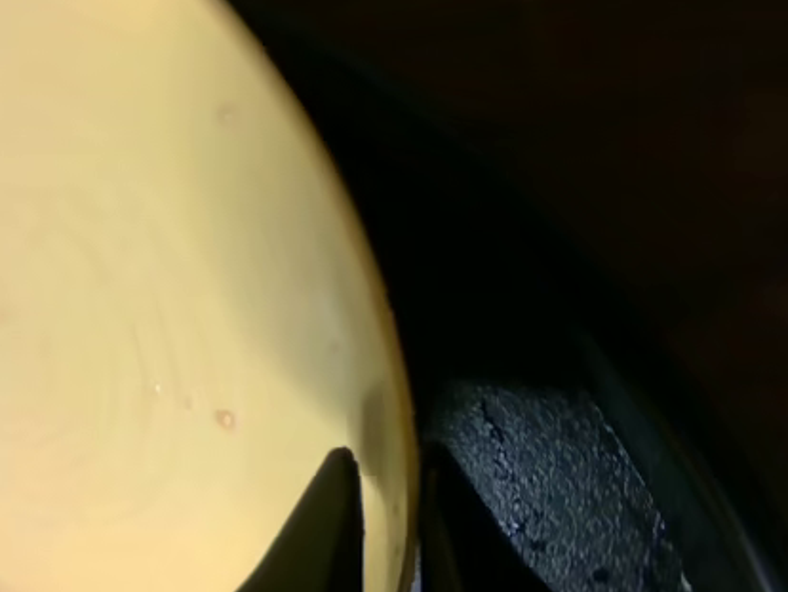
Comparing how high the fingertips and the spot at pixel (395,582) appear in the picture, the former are higher.
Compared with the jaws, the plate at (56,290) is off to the left.
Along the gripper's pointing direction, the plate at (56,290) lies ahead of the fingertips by 1 inch.
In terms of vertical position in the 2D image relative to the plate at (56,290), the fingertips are further down.
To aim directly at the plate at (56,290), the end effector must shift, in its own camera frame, up.
